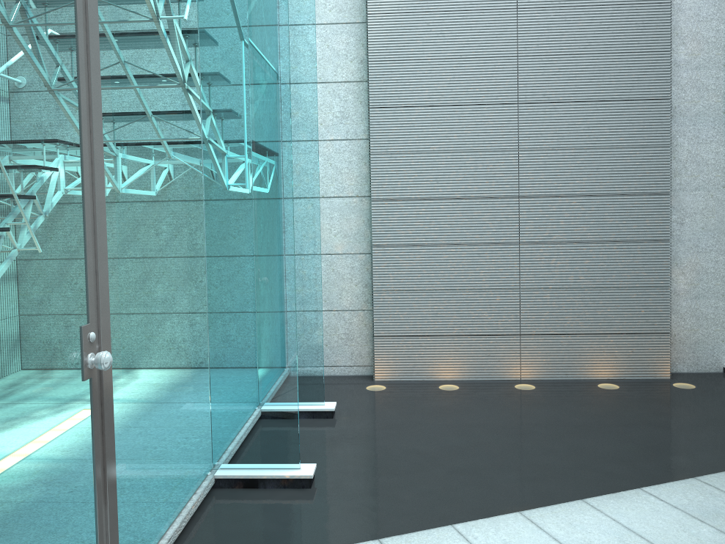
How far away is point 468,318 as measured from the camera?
4.43 m

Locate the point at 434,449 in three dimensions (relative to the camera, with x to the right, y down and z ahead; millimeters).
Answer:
(347, 857, 3173)

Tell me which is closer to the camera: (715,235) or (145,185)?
(145,185)

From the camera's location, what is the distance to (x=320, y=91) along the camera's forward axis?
178 inches

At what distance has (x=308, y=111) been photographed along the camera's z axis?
360 centimetres

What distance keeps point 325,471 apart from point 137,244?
1432 mm

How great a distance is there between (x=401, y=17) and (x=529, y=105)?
3.40ft

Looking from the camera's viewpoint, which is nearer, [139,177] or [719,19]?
[139,177]

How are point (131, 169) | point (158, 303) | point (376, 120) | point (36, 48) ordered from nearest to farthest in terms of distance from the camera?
point (36, 48)
point (131, 169)
point (158, 303)
point (376, 120)

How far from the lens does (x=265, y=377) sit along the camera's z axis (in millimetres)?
2776

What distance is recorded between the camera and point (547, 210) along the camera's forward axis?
4.33m

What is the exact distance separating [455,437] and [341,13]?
294cm

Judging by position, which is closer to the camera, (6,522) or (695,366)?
(6,522)

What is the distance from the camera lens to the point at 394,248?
14.5 feet

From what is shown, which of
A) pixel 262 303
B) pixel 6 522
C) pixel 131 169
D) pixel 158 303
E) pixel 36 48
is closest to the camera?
pixel 6 522

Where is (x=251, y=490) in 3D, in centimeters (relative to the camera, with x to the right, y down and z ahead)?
(-47, 91, 275)

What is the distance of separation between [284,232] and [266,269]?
0.17 meters

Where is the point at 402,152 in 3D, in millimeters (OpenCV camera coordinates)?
(272, -809, 4358)

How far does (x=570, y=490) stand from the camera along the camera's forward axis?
2.68 metres

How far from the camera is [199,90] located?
267 cm

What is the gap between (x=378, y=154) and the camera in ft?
14.3

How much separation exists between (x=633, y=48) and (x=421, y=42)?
1382mm

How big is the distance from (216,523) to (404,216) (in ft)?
8.14
